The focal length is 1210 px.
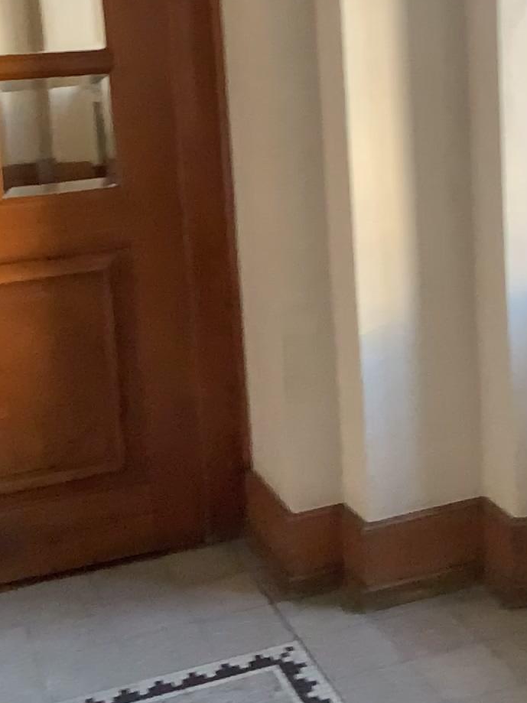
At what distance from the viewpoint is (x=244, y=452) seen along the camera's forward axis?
3549 mm

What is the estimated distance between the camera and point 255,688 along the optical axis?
2.87 m

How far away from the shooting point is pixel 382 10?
2.88 meters

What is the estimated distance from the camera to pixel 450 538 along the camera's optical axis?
3.23 meters

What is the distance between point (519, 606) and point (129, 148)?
1575mm

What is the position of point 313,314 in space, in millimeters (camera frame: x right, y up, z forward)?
(129, 96, 3175)

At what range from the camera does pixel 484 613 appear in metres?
3.12

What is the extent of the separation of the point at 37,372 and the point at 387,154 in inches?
45.3

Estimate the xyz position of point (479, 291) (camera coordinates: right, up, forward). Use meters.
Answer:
(0.54, 0.15, 3.03)

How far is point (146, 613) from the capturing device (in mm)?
3257

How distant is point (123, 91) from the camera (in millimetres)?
3262

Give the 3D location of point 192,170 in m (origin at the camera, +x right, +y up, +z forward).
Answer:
(-0.20, 0.50, 3.35)

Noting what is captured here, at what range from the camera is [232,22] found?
3020mm

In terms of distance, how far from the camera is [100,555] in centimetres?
357
